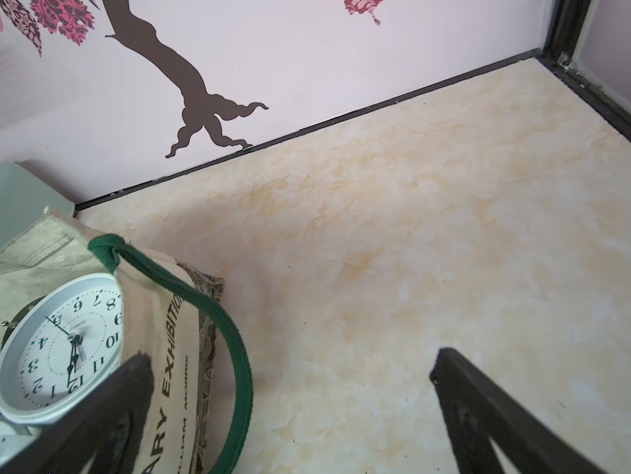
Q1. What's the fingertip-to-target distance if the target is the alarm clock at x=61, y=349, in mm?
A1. 234 millimeters

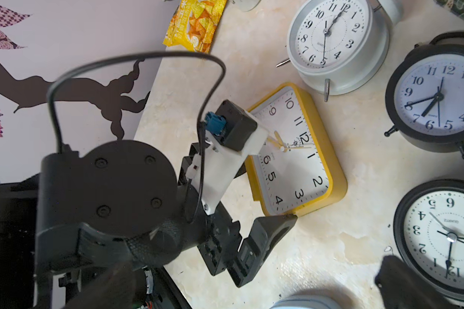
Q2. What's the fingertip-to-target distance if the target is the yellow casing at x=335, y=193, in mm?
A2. 202 millimeters

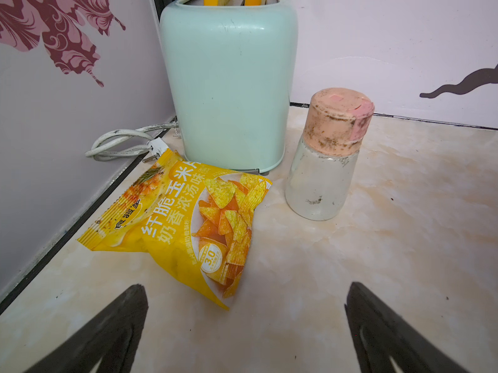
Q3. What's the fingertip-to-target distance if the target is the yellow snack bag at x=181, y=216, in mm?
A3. 97 millimeters

